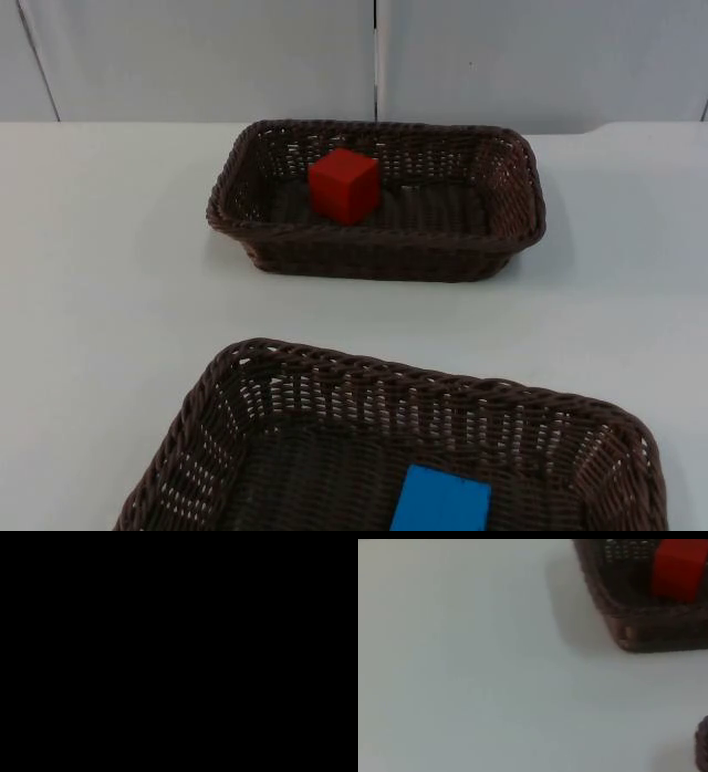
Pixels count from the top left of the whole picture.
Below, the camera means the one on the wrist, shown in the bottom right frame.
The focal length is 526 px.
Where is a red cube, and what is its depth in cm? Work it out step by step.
Pixel: (680, 567)
Opposite edges: (654, 560), (703, 572)
Size in pixels = sqrt((703 - 654)^2 + (572 - 560)^2) = 50 px
True size ≈ 5.0 cm
Distance from the camera = focal length * true size / size in pixels = 526 * 5.0 / 50 = 52.6 cm
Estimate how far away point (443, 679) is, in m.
0.555
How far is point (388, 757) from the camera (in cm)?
49.3
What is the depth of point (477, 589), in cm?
65.1
